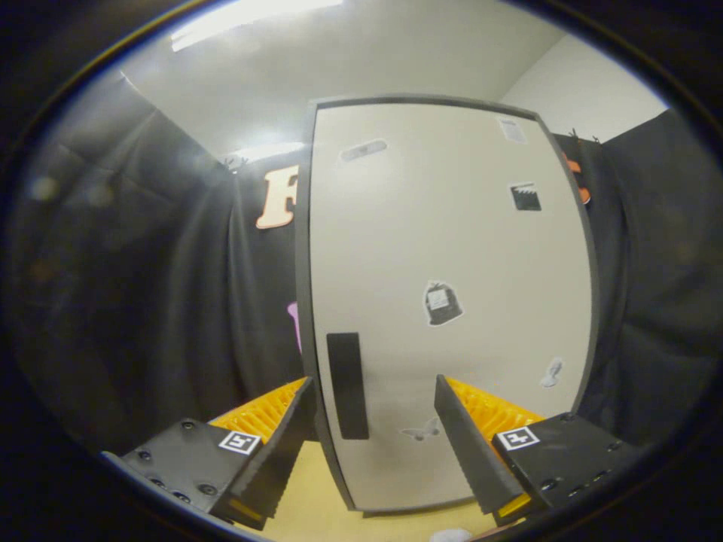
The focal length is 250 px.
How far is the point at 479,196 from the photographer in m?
0.246

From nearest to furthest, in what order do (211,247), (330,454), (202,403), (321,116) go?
(330,454)
(321,116)
(202,403)
(211,247)

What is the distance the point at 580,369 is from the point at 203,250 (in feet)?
3.519

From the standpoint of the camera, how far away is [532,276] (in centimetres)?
22.9

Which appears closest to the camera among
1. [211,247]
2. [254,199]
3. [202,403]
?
[202,403]

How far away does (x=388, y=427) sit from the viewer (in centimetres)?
22.3

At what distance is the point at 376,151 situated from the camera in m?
0.266

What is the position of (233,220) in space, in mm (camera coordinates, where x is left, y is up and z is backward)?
(553, 249, -941)

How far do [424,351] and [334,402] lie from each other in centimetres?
11.9

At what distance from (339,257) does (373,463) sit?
0.970ft

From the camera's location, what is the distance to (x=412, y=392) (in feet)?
0.745

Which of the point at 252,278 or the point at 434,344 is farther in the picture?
the point at 252,278

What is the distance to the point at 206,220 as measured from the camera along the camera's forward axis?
80.5 centimetres

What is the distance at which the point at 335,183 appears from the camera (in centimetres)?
26.5

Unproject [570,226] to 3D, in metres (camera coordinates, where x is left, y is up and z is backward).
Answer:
(-0.267, 0.070, -0.229)

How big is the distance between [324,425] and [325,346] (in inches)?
4.52

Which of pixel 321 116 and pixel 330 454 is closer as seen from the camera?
pixel 330 454

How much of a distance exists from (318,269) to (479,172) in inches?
8.95

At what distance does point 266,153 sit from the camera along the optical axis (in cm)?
104.5

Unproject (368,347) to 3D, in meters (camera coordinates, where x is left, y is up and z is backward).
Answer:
(-0.006, -0.088, -0.239)

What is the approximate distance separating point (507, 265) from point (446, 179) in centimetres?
13.0

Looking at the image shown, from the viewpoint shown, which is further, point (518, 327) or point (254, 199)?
point (254, 199)

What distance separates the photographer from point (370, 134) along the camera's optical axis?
271 mm
